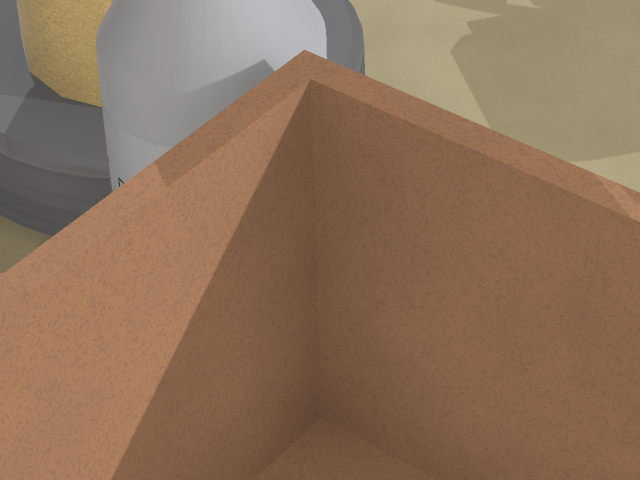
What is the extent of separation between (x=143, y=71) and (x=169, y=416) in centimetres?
8.8

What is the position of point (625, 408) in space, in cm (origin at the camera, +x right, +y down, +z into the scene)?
(7.4, 4.1, 50.3)

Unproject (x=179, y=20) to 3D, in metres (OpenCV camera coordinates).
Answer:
(-0.035, -0.055, 0.522)

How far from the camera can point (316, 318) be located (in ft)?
1.84

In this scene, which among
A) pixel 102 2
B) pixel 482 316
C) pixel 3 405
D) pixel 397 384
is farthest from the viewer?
pixel 102 2

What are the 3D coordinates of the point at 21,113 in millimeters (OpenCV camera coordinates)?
(-93, -39, 648)

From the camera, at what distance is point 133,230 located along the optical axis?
476 millimetres

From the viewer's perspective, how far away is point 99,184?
2.069 feet

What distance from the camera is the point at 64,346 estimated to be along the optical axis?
47.2cm

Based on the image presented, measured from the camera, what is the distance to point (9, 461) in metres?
0.47

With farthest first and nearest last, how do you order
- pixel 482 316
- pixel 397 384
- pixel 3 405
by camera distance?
1. pixel 397 384
2. pixel 482 316
3. pixel 3 405

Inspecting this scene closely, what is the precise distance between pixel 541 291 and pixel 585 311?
0.01 m

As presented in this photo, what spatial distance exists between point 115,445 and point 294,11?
12.1 centimetres

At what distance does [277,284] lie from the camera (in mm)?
538

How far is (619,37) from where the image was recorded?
2.414 ft

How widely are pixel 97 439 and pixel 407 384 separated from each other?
9.5cm

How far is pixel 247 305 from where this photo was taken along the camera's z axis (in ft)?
1.74

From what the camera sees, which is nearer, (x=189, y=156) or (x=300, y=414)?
(x=189, y=156)

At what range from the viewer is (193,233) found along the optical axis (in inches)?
19.56

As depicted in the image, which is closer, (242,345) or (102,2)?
(242,345)

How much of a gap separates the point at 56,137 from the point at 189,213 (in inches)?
6.17

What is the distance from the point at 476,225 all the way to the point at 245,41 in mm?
77
